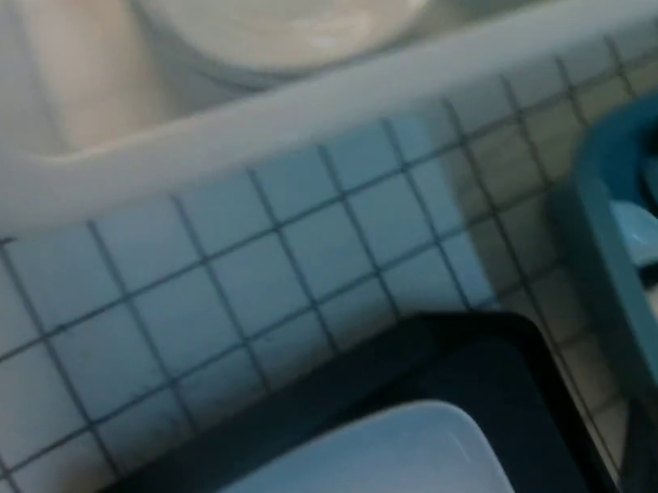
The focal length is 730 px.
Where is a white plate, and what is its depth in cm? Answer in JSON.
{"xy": [277, 9], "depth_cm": 31.1}
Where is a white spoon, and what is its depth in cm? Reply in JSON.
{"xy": [655, 242], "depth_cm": 42.8}
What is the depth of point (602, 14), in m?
0.279
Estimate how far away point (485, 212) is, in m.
0.418
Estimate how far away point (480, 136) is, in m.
0.419
